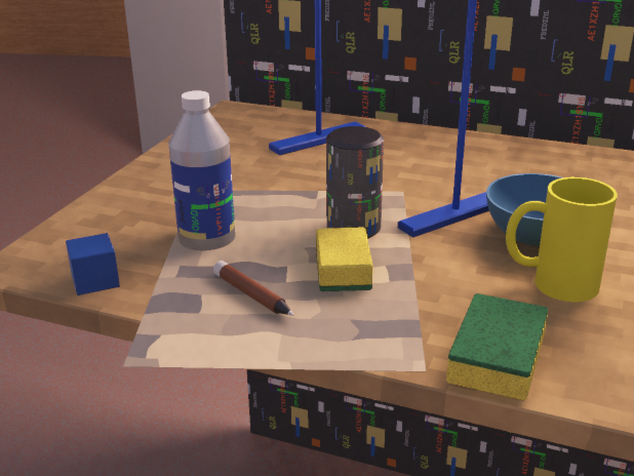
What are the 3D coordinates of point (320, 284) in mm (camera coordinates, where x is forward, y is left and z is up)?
(861, -4, -49)

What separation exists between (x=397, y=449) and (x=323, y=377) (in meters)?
1.006

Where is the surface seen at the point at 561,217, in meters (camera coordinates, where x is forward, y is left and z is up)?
(0.809, -0.243, 0.020)

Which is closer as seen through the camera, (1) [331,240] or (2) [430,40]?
(1) [331,240]

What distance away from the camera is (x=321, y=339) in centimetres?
79.0

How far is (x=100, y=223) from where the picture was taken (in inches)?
39.78

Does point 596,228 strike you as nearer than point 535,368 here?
No

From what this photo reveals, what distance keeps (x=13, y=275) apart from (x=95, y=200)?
0.637ft

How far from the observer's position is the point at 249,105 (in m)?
1.391

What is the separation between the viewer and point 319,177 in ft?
3.687

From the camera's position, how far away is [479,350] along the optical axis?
719 millimetres

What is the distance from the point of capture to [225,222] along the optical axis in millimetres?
941

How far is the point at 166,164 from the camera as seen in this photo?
1.169 m

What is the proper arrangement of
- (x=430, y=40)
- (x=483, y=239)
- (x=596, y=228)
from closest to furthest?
1. (x=596, y=228)
2. (x=483, y=239)
3. (x=430, y=40)

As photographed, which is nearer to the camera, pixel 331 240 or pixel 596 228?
pixel 596 228

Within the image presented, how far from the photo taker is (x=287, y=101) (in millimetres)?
1427

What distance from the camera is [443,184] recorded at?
1.102m

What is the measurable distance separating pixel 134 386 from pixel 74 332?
30.9 cm

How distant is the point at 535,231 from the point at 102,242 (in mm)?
474

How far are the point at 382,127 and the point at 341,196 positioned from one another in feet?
1.262

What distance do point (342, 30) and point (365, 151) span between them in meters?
0.490

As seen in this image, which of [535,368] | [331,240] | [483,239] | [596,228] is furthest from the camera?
[483,239]

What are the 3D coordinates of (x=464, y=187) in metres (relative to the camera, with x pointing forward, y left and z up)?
(1.093, -0.198, 0.068)
